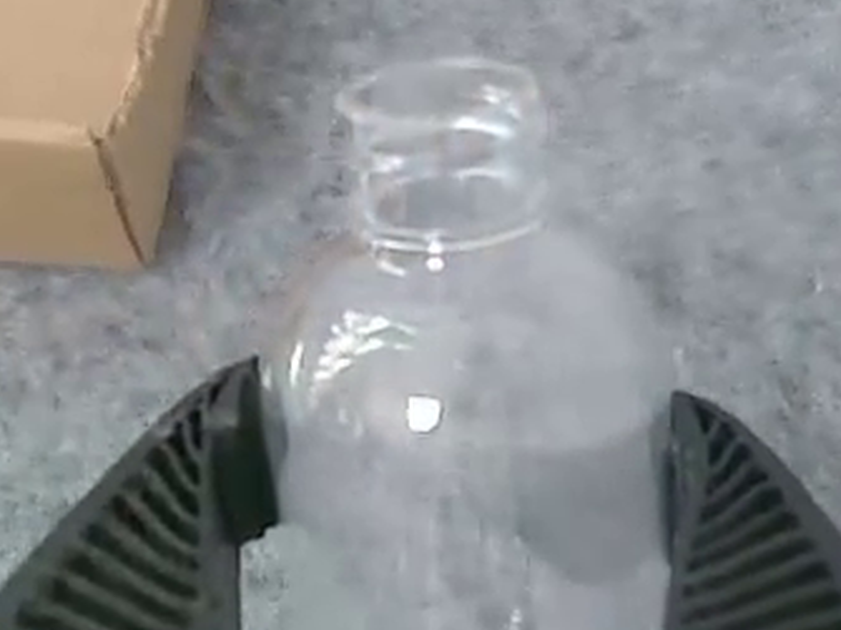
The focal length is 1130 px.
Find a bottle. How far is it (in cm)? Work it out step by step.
Location: (478, 626)
Edge pixels: (287, 443), (653, 443)
Span in pixels = 653 - 287 = 366 px
Actual span ≈ 4.2 cm
Distance = focal length · actual span / span in pixels = 1130 · 4.2 / 366 = 13.0 cm
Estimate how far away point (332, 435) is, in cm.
12.9
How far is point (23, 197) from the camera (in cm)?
20.5
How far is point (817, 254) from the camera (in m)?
0.244
